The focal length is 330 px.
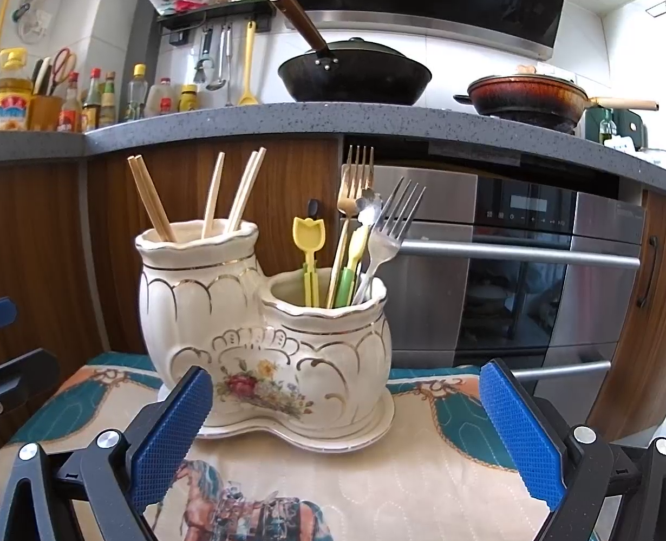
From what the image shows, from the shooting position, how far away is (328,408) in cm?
18.7

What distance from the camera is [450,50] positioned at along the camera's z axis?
86.0 centimetres

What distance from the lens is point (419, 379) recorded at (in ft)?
0.98

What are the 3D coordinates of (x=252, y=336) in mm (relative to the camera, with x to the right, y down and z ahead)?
(-48, 39, 190)

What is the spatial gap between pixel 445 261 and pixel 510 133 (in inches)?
8.50

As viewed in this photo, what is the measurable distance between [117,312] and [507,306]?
2.310 ft

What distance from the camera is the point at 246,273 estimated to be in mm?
199

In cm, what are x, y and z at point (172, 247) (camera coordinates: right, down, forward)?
(-8.8, -1.3, 16.9)

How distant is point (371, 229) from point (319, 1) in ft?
3.11

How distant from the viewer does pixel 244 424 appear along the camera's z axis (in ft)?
0.69

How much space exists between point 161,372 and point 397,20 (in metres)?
1.08

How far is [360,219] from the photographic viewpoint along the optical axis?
0.25 m

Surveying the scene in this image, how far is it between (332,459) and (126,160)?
534 millimetres

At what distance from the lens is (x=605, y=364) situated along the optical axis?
0.47 meters

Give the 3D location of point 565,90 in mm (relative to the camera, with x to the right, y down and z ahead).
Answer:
(508, -402, 524)

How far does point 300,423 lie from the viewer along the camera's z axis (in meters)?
0.20

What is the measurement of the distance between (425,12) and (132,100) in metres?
0.89

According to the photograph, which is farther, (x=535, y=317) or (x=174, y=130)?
(x=535, y=317)

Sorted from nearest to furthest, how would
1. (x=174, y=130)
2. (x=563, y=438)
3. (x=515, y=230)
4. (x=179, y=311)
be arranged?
(x=563, y=438)
(x=179, y=311)
(x=174, y=130)
(x=515, y=230)

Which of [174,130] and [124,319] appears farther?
[124,319]

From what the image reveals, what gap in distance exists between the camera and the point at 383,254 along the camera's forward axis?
9.08 inches

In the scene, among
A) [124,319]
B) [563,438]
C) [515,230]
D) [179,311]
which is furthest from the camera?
[124,319]

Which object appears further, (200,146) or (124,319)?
(124,319)
